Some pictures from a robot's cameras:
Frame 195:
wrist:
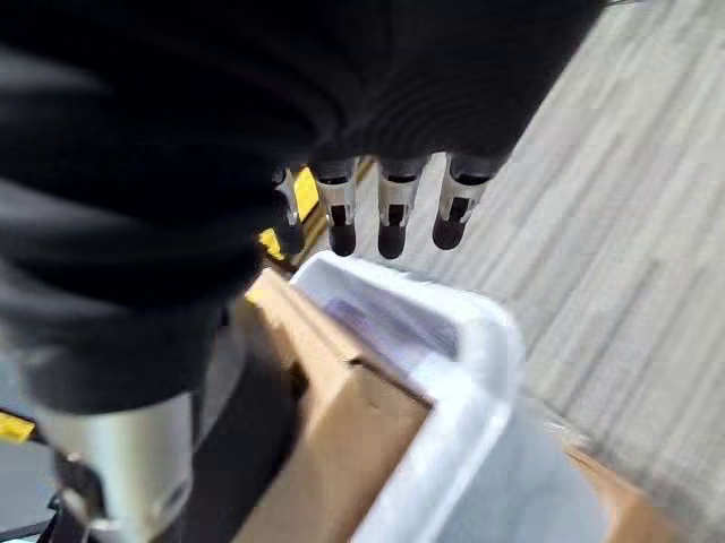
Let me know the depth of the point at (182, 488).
Its depth is about 8 cm.

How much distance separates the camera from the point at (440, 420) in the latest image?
20 cm, roughly.

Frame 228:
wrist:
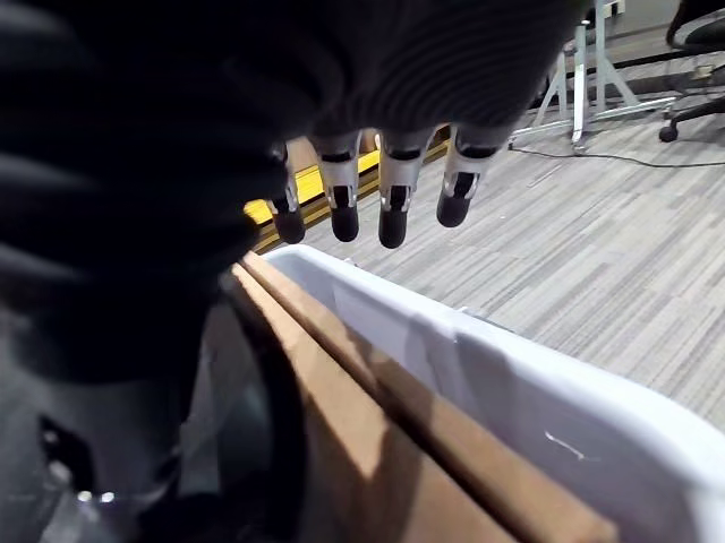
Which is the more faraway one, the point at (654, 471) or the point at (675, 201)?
My answer is the point at (675, 201).

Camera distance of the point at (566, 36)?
It's roughly 7 cm from the lens.

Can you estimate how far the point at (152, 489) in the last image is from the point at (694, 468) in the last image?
About 13 cm apart.

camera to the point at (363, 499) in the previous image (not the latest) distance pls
Around 21 cm.

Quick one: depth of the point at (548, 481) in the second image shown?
That's 8 cm.

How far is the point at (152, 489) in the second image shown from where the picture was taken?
7 cm.

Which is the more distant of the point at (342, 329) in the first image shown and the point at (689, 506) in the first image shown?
It's the point at (689, 506) in the first image shown.

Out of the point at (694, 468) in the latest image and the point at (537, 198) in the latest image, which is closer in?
The point at (694, 468) in the latest image is nearer.

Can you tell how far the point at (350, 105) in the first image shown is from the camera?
7 cm, roughly.

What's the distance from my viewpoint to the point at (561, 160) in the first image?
Estimated at 93 cm.

